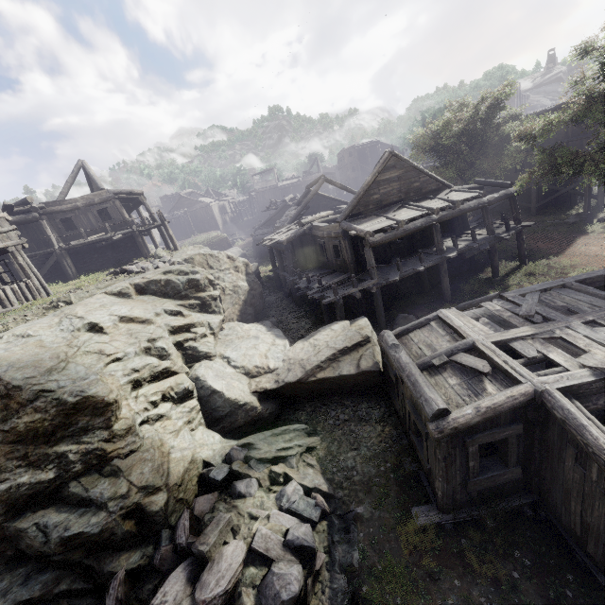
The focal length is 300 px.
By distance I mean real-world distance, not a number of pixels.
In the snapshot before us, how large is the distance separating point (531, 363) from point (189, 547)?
9.67 m

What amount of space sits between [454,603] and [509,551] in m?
1.70

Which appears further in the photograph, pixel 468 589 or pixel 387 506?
pixel 387 506

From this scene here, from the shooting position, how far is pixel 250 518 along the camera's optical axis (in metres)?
7.93

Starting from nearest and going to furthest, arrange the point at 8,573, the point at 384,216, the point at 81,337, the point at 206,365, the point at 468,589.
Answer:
the point at 468,589, the point at 8,573, the point at 81,337, the point at 206,365, the point at 384,216

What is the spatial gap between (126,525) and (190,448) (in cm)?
253

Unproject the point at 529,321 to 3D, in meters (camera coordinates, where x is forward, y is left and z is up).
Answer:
(9.14, -6.87, -0.59)

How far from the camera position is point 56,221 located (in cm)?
2147

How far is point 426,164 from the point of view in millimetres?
42125

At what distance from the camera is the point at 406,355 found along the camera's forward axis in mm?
9203

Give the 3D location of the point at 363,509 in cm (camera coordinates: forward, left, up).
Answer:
(829, -167, -566)

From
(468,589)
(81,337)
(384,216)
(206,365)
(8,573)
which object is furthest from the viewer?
(384,216)

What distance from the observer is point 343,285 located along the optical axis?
17156 millimetres

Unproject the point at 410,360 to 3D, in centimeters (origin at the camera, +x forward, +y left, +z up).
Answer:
(895, -320, -172)

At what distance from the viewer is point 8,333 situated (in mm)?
9461

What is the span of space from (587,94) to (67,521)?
3006 cm

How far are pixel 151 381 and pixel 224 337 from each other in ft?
19.7

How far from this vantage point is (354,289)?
1552 cm

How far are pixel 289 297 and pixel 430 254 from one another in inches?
436

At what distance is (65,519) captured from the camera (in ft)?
23.4

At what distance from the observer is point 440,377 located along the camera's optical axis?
27.3 feet

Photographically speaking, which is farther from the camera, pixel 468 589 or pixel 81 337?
pixel 81 337

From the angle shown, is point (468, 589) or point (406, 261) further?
point (406, 261)
